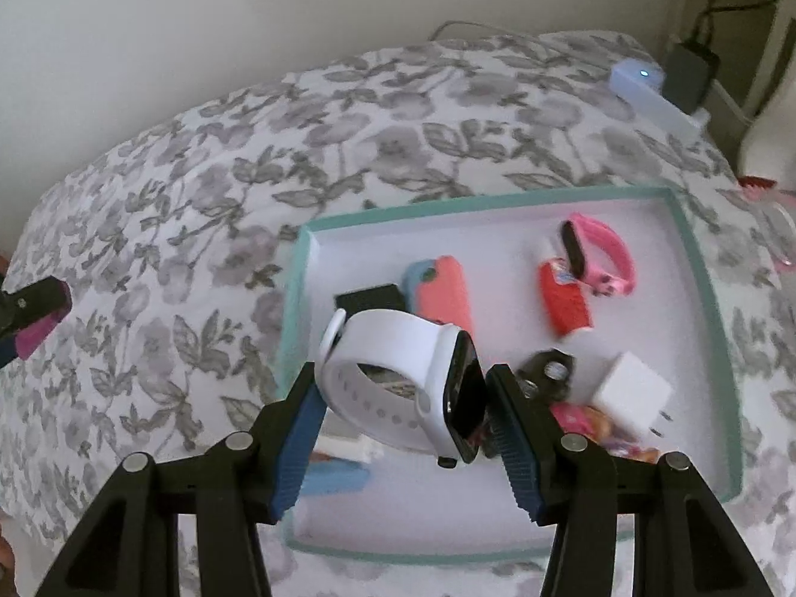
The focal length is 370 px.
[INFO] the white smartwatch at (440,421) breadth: 0.052 m
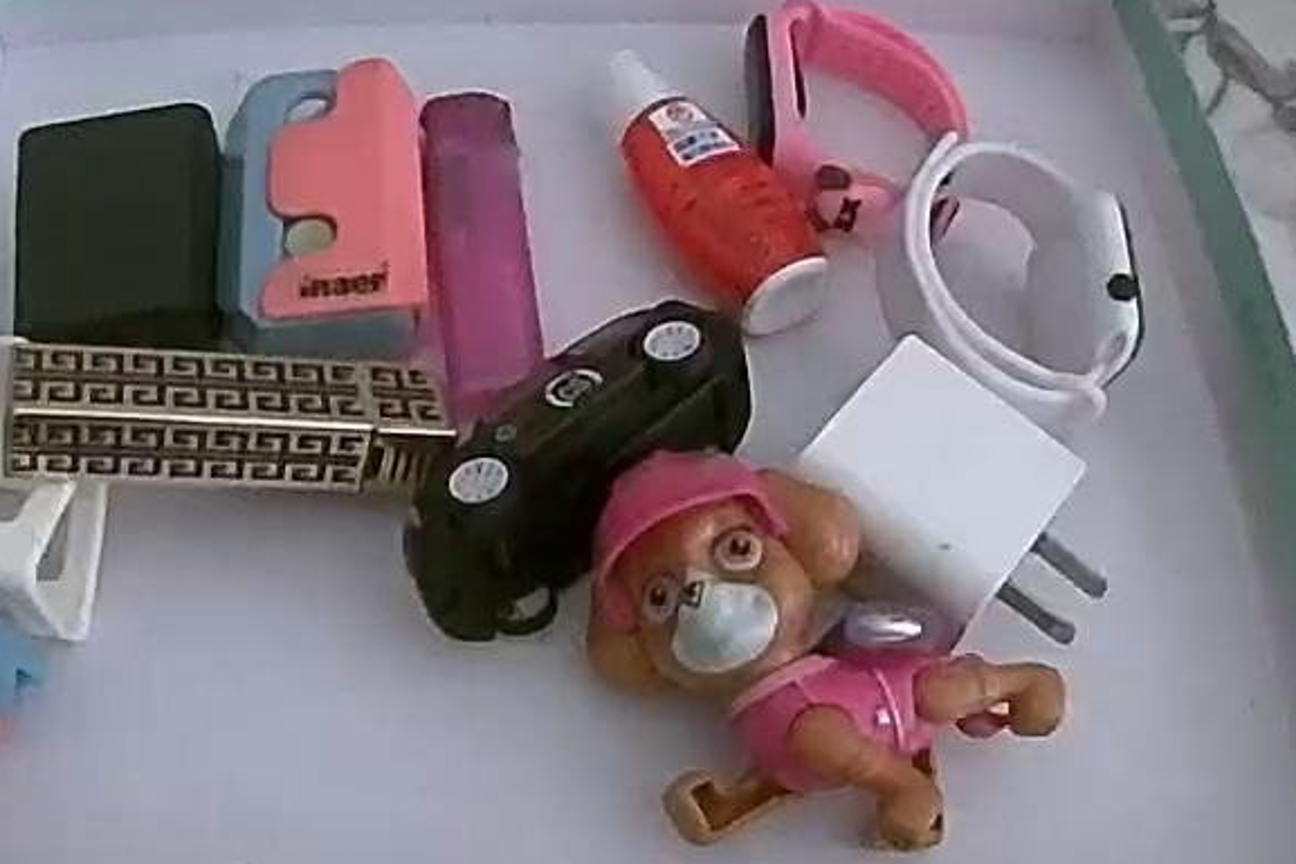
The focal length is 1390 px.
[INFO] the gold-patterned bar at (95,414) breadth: 0.024 m
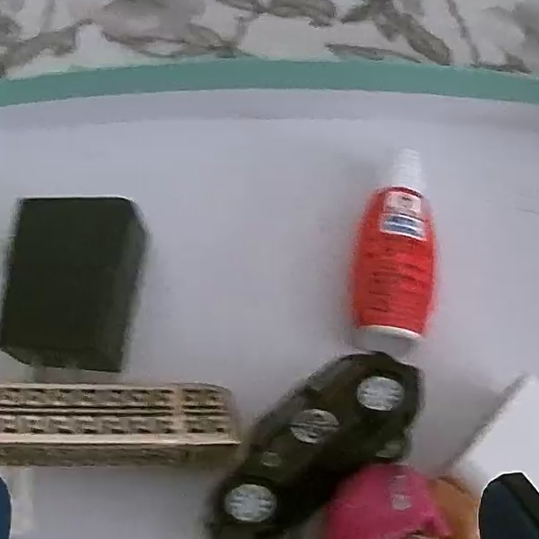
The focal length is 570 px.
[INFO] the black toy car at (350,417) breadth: 0.027 m
